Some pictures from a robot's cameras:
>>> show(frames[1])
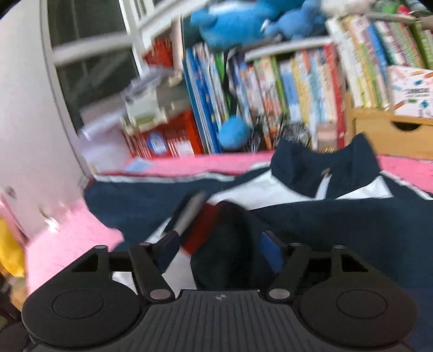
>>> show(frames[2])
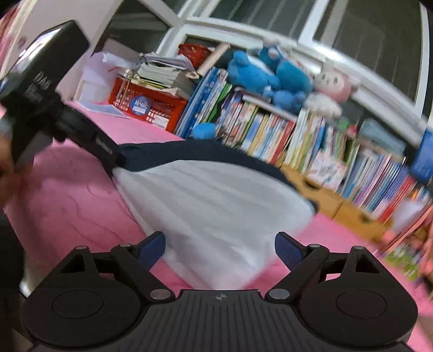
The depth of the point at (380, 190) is 55.7 cm.
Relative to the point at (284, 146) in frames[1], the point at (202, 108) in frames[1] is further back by 13.9 cm.
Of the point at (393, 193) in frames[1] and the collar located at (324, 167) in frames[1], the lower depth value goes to the point at (393, 193) in frames[1].
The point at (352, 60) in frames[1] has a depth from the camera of 29.3 cm.
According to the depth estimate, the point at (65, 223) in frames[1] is 43.1 cm from the camera.
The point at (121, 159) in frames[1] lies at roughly 70.1 cm from the camera.
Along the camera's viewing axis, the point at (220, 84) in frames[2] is 62.3 cm out.
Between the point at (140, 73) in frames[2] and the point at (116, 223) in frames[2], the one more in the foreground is the point at (116, 223) in frames[2].
